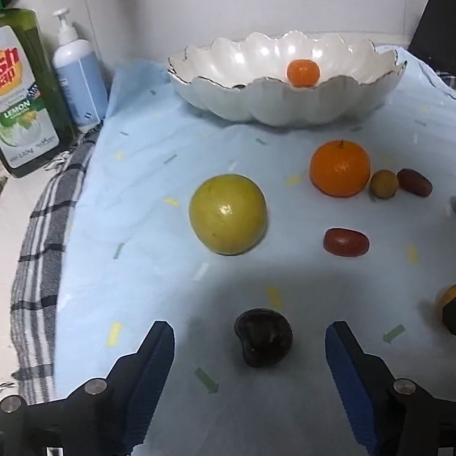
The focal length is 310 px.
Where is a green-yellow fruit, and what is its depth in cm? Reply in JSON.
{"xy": [229, 206], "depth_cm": 17.2}
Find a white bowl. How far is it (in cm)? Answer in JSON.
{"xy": [251, 87], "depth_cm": 23.5}
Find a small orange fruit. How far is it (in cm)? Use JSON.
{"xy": [341, 165], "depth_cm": 21.0}
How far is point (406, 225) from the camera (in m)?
0.201
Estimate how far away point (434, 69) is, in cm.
44.8
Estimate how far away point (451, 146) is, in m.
0.267
